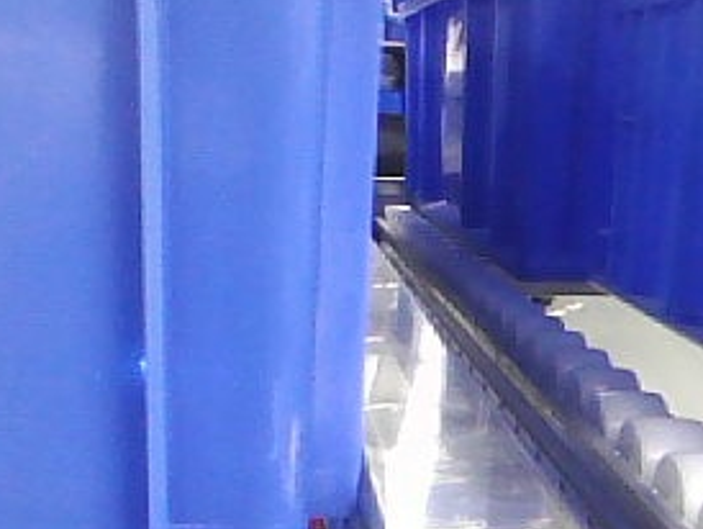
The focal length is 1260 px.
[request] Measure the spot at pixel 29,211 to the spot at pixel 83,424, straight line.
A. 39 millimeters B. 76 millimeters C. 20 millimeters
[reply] A
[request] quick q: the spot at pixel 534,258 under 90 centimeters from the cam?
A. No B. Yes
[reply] B
